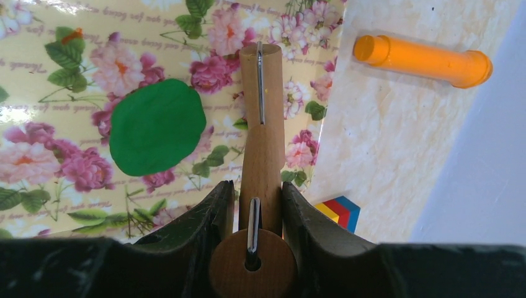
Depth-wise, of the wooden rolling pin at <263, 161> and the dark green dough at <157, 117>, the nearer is the wooden rolling pin.
